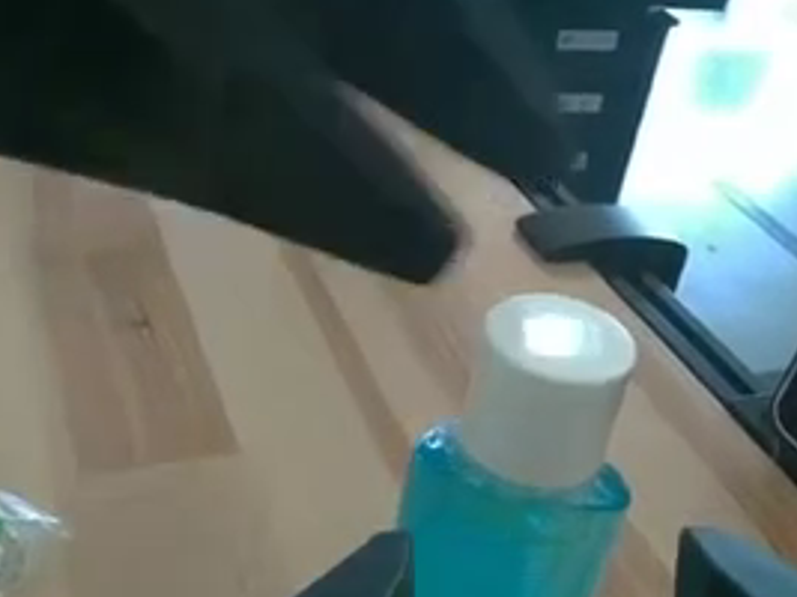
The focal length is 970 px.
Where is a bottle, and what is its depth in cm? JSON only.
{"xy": [511, 511], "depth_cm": 14.1}
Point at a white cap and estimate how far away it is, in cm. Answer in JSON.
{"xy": [559, 347], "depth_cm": 13.4}
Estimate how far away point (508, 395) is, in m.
0.133
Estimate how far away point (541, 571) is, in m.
0.146
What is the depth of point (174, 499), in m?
0.223
